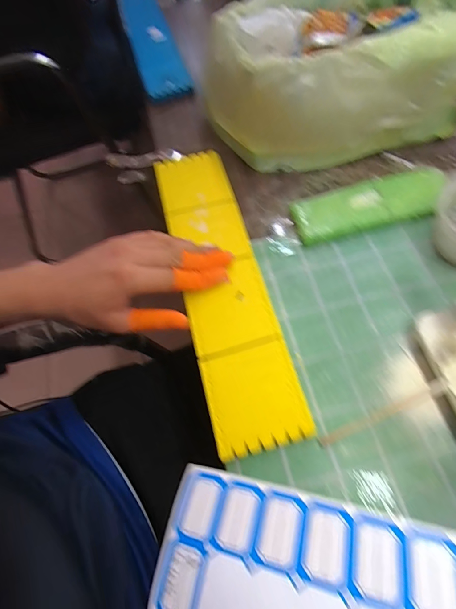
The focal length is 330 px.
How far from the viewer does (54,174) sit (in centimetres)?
134.1

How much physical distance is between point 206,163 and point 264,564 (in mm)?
395

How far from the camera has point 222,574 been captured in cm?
13.9

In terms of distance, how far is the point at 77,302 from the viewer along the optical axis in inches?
11.68

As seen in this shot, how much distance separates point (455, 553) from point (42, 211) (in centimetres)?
167.5

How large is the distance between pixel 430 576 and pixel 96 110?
3.522ft

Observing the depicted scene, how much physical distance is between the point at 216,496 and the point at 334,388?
0.165 m

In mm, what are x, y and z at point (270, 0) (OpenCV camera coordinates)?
(50, -353, 380)

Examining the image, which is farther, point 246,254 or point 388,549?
point 246,254

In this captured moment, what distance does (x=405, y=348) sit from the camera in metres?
0.300

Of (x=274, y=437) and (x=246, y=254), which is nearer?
(x=274, y=437)

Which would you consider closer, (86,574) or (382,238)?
(86,574)

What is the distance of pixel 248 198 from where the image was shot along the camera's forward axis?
395 millimetres

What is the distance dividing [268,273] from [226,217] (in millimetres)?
82

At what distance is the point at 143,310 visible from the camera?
1.029 feet

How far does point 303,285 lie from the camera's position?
340 millimetres

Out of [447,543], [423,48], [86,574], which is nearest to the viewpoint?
[447,543]

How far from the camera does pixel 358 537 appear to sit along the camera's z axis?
0.135 metres

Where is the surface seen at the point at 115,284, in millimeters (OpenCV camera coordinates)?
(-100, -17, 288)

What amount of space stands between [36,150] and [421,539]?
41.34 inches

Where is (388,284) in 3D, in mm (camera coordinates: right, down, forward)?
(162, -21, 332)

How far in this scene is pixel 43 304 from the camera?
0.976 feet

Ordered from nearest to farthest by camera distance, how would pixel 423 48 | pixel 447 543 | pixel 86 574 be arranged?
pixel 447 543 < pixel 86 574 < pixel 423 48
